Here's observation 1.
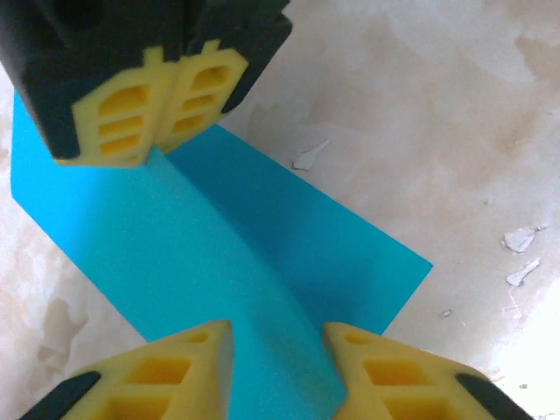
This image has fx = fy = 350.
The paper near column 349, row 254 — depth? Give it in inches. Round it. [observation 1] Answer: 5
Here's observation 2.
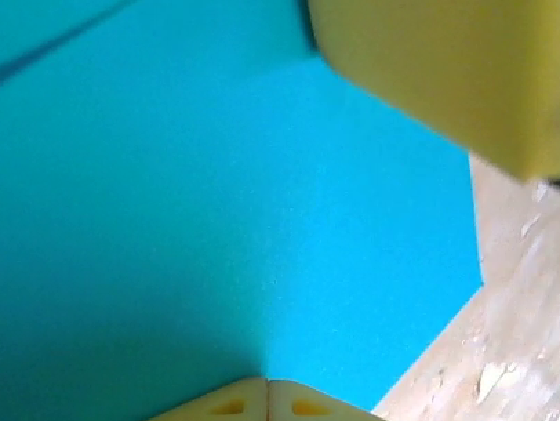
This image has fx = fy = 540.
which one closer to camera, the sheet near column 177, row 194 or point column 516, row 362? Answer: sheet near column 177, row 194
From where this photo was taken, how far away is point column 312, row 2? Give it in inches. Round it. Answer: 3
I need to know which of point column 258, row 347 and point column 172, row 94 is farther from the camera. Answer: point column 258, row 347
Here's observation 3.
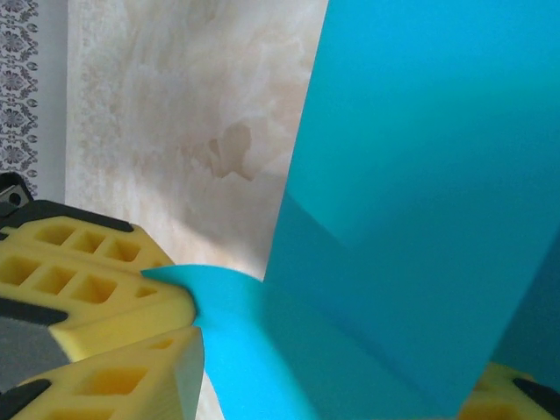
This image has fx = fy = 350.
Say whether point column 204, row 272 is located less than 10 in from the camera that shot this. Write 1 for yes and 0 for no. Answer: 1
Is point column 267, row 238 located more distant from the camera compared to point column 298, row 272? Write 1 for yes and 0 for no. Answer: 1
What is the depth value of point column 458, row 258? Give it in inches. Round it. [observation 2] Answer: 5
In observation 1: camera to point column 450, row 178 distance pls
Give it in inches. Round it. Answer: 4
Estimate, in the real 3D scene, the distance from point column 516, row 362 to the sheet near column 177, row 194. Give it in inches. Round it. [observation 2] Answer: 6
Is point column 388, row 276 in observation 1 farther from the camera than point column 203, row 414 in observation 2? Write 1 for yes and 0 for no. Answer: 1
